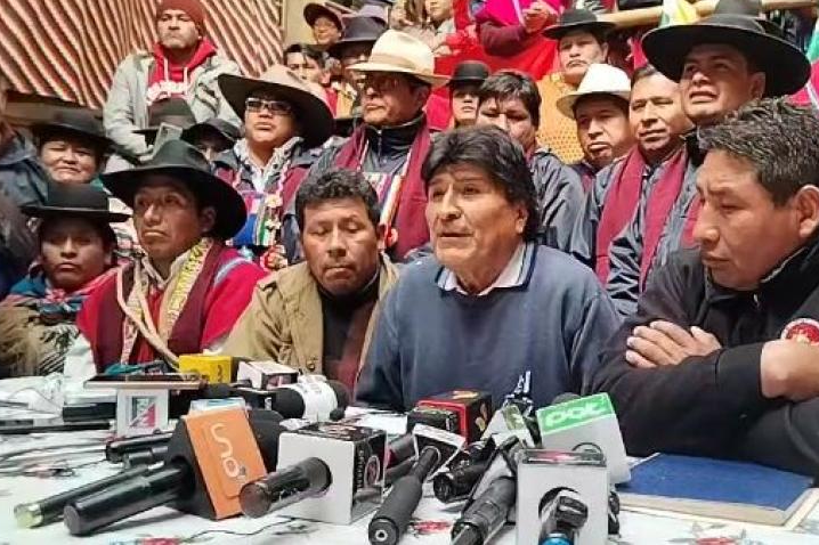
> How far is the bowler hat at (736, 35) from me, looking through this camera? (in cm)
316 centimetres
> hey which is further back, the man wearing wide-brim hat at (721, 79) or the notebook on table
the man wearing wide-brim hat
> Estimate the distance from the camera to the microphone at (188, 472). (in cm)
184 centimetres
> Compute the depth of the spot at (160, 323) in camera coordinates. (in cm)
330 centimetres
> What is the distance between the camera and the spot at (662, 412)? (in cm)
220 centimetres
> Tell me the distance from the viewpoint to the spot at (738, 400). (in cm)
215 centimetres
> Between the notebook on table at (716, 489) and the microphone at (188, 472), what's the distance? (in cm)
69 centimetres
